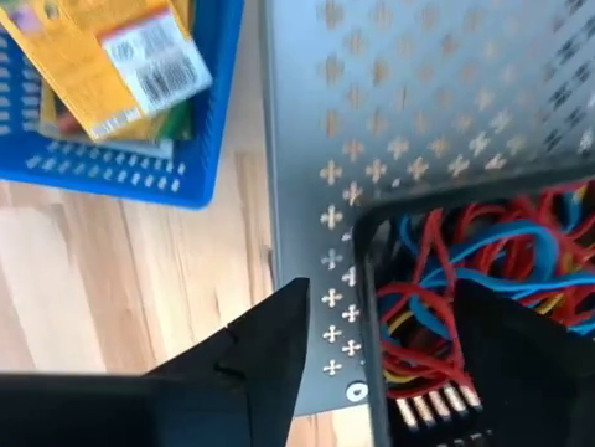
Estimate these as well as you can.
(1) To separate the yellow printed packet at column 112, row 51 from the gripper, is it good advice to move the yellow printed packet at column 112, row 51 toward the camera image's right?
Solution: no
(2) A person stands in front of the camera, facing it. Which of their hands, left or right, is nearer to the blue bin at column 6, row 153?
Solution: right
